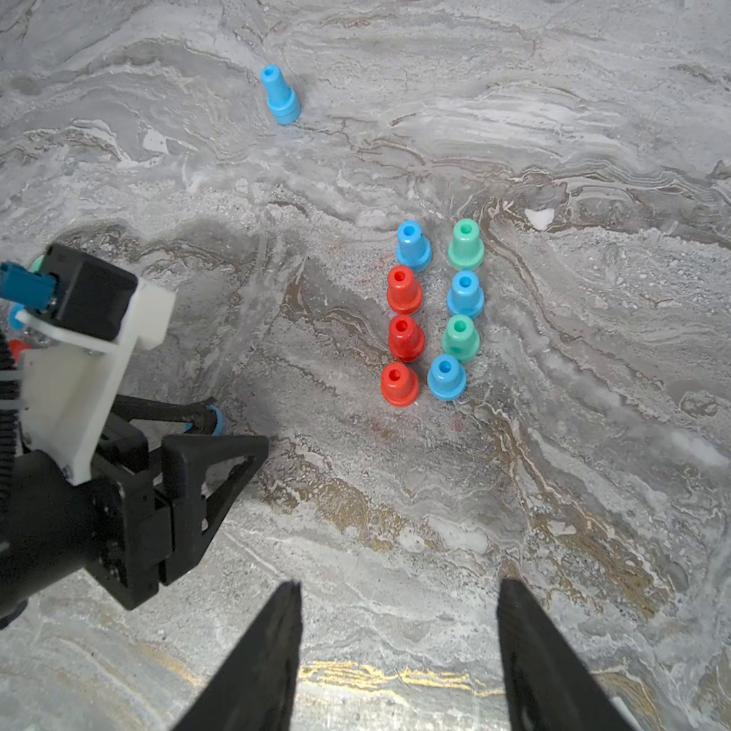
TCP advance needed to reach the round blue plastic cap at (449, 379) (meters): 0.165
the round blue plastic cap at (449, 379) horizontal side vs hand: right
